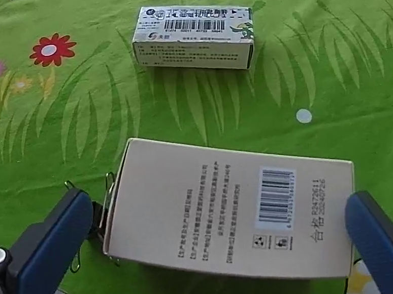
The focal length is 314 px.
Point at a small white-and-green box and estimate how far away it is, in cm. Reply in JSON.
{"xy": [195, 37], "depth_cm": 18.4}
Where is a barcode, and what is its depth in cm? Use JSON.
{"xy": [275, 199], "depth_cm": 11.6}
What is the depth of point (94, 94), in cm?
19.7
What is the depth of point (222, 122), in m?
0.19
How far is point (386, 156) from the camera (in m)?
0.17
